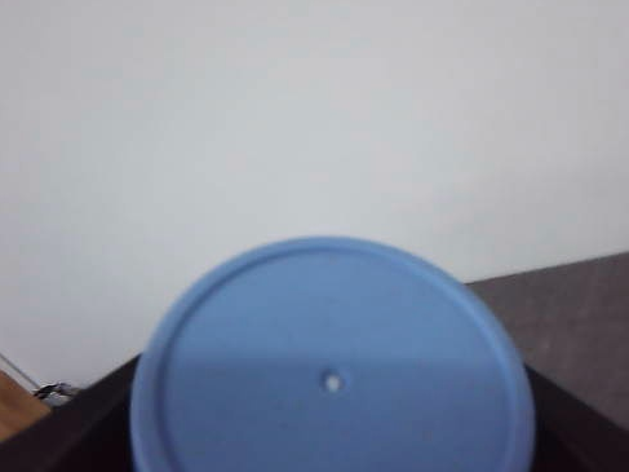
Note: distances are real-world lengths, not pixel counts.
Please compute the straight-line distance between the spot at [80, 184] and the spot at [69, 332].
around 45 cm
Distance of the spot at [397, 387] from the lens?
around 8 cm
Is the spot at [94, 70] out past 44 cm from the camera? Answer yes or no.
yes
